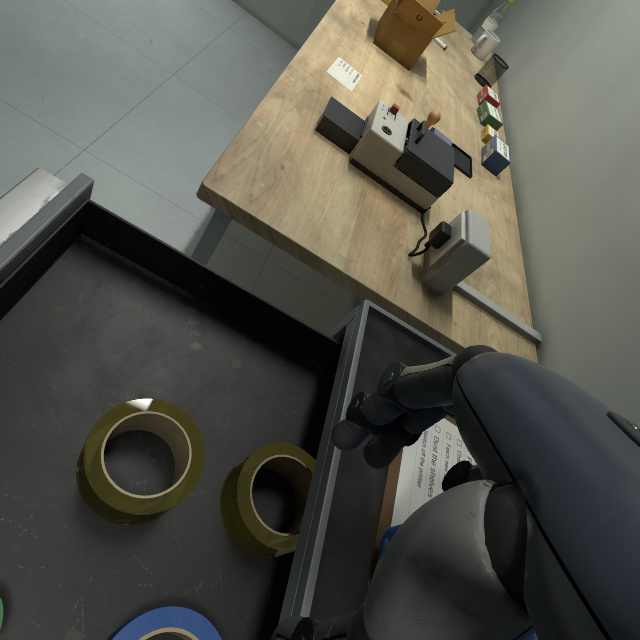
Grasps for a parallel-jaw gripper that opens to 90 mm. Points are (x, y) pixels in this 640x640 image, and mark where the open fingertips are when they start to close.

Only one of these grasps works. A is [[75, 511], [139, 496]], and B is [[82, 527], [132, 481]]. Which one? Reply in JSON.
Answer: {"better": "B", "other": "finger_hits_object"}

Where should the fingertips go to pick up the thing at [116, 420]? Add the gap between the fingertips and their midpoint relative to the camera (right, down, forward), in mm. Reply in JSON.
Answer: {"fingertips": [[85, 421], [119, 446]], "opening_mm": 40, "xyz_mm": [-209, 110, 437]}

